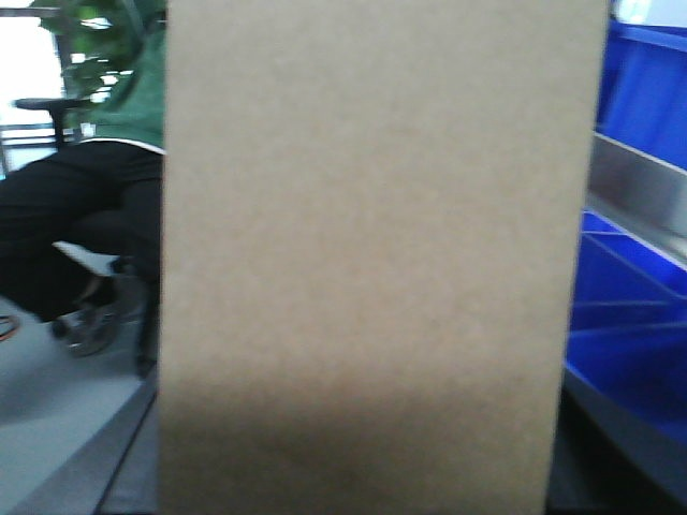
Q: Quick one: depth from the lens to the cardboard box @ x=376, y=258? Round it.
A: 7 centimetres.
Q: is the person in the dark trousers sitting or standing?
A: sitting down
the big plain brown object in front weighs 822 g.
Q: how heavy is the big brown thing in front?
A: 822 g
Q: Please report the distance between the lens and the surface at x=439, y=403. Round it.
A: 7 centimetres.
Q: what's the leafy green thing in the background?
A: a plant
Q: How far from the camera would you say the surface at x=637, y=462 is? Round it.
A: 7 centimetres.
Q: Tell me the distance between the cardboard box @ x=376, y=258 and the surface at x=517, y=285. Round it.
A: 2 centimetres.
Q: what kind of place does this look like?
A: it looks like an indoor workspace with a smooth grey floor.
